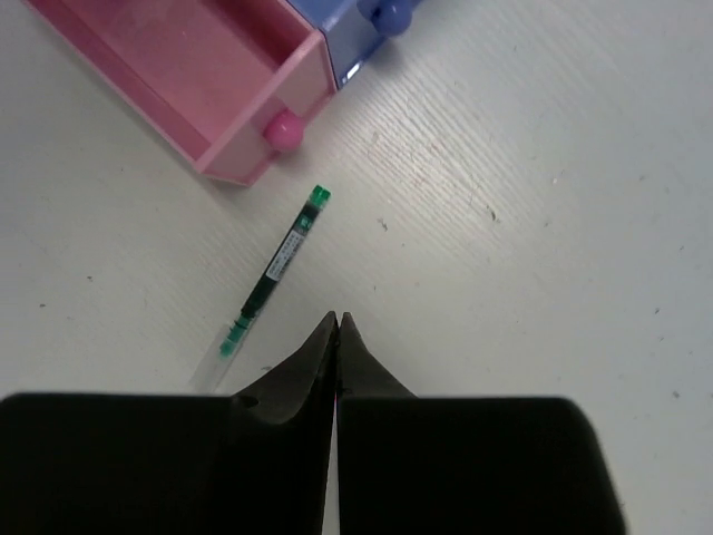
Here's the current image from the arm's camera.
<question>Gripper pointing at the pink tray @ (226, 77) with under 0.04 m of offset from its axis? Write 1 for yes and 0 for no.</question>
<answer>0</answer>
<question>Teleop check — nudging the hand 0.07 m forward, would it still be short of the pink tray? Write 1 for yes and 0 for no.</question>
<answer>1</answer>
